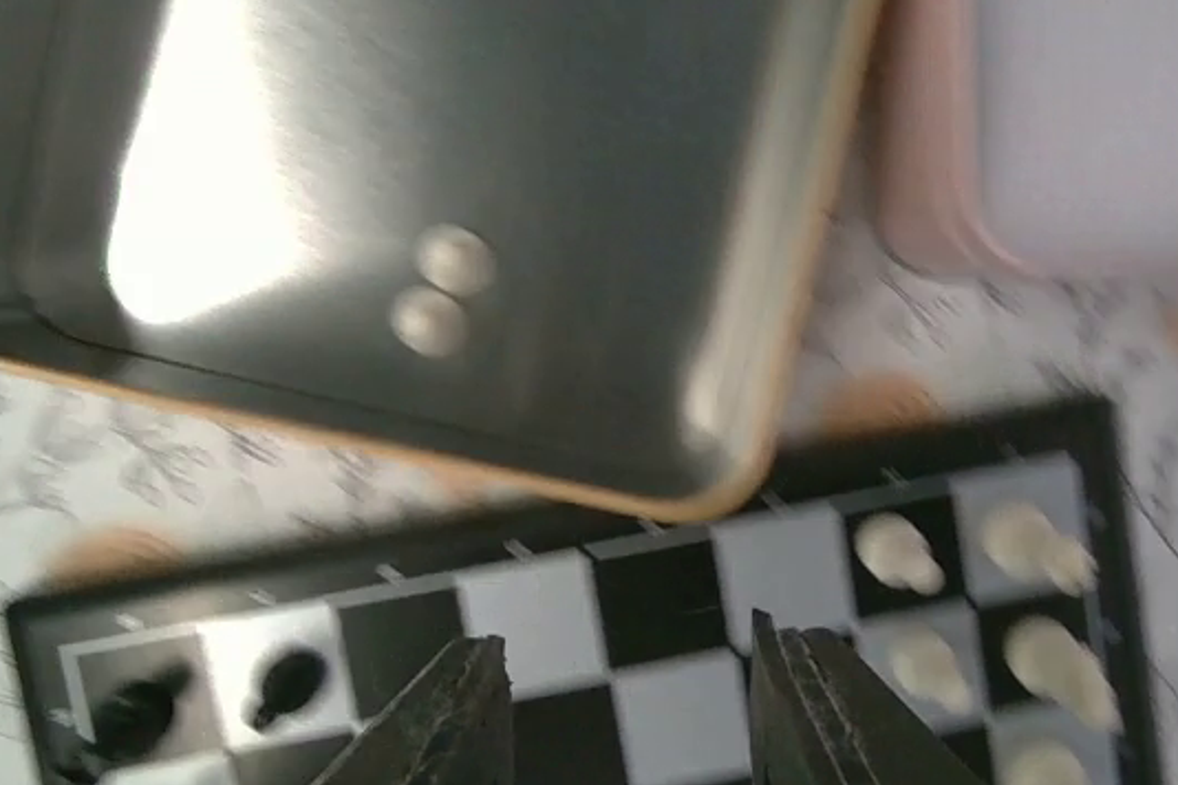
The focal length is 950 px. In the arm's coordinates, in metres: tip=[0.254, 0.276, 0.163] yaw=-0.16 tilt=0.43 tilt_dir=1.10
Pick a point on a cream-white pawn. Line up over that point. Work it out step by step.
Cream-white pawn: at (1053, 664)
Going straight down, the gripper lands at: (591, 497)
Error right in the picture ≈ 0.119 m
Error up in the picture ≈ -0.054 m
Picture right, in the arm's axes = (cos(yaw), sin(yaw)) = (cos(-0.16), sin(-0.16)) = (0.987, -0.159)
Picture up, in the arm's axes = (-sin(yaw), cos(yaw)) = (0.159, 0.987)
Move = error right × picture right + error up × picture up = 0.119 × (0.987, -0.159) + (-0.054) × (0.159, 0.987) = (0.109, -0.072) m
Target = tip + move = (0.254, 0.276) + (0.109, -0.072) = (0.363, 0.204) m
Distance to move = √(0.109² + (-0.072)²) = 0.131 m
Lined up before moving (within 0.02 m)? 0.131 ≥ 0.02, so no
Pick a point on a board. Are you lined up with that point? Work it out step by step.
Board: at (618, 598)
Going straight down, the gripper lands at: (591, 497)
Error right in the picture ≈ 0.008 m
Error up in the picture ≈ -0.033 m
Picture right, in the arm's axes = (cos(yaw), sin(yaw)) = (cos(-0.16), sin(-0.16)) = (0.987, -0.159)
Picture up, in the arm's axes = (-sin(yaw), cos(yaw)) = (0.159, 0.987)
Move = error right × picture right + error up × picture up = 0.008 × (0.987, -0.159) + (-0.033) × (0.159, 0.987) = (0.003, -0.034) m
Target = tip + move = (0.254, 0.276) + (0.003, -0.034) = (0.257, 0.242) m
Distance to move = √(0.003² + (-0.034)²) = 0.034 m
Lined up (within 0.02 m)? 0.034 ≥ 0.02, so no
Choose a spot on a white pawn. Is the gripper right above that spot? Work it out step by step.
White pawn: at (892, 543)
Going straight down, the gripper lands at: (591, 497)
Error right in the picture ≈ 0.077 m
Error up in the picture ≈ -0.021 m
Picture right, in the arm's axes = (cos(yaw), sin(yaw)) = (cos(-0.16), sin(-0.16)) = (0.987, -0.159)
Picture up, in the arm's axes = (-sin(yaw), cos(yaw)) = (0.159, 0.987)
Move = error right × picture right + error up × picture up = 0.077 × (0.987, -0.159) + (-0.021) × (0.159, 0.987) = (0.073, -0.033) m
Target = tip + move = (0.254, 0.276) + (0.073, -0.033) = (0.327, 0.243) m
Distance to move = √(0.073² + (-0.033)²) = 0.080 m
Lined up (within 0.02 m)? 0.080 ≥ 0.02, so no
